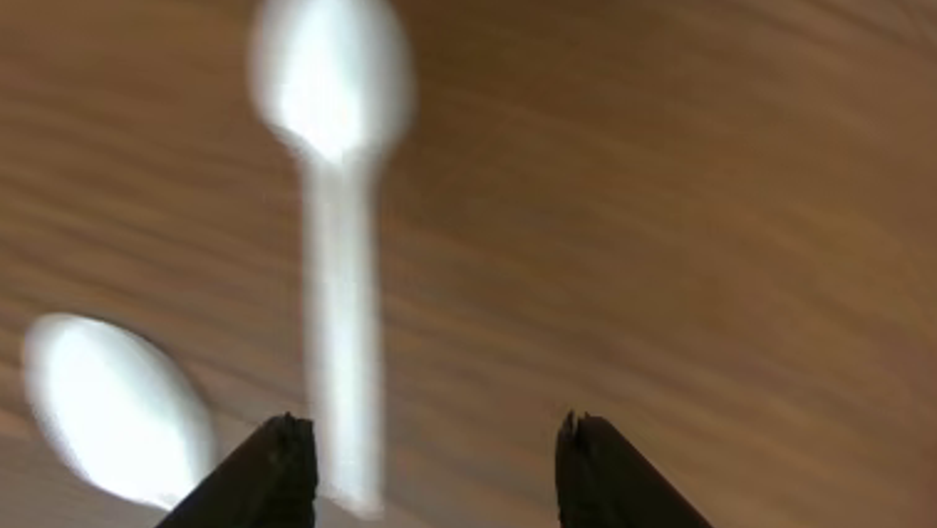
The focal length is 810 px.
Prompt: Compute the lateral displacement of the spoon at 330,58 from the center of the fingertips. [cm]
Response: Left by 3.1cm.

